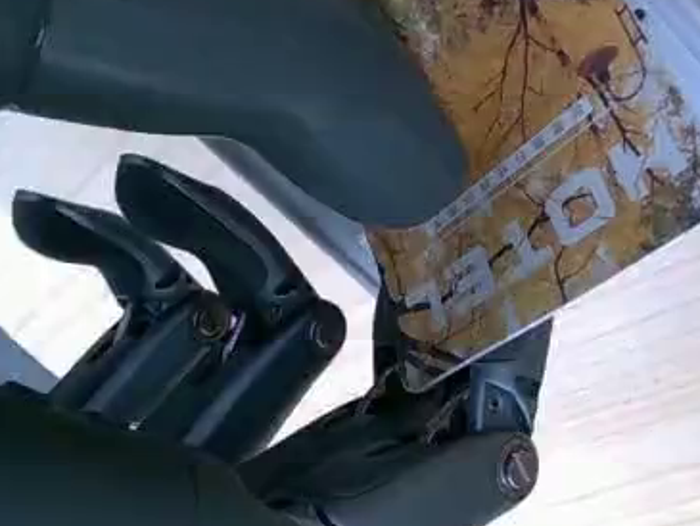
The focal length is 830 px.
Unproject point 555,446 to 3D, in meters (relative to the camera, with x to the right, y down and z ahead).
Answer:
(0.057, 0.051, 0.224)

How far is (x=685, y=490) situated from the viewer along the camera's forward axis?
218 mm

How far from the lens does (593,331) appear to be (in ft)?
0.644

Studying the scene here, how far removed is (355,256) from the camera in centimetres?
18.6

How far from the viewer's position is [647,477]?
8.63 inches

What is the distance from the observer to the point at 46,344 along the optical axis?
0.249 metres

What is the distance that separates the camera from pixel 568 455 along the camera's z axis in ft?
0.735

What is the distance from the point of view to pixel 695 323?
0.612 feet

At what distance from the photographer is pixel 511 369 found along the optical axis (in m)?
0.133

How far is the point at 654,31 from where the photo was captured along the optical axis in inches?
5.07
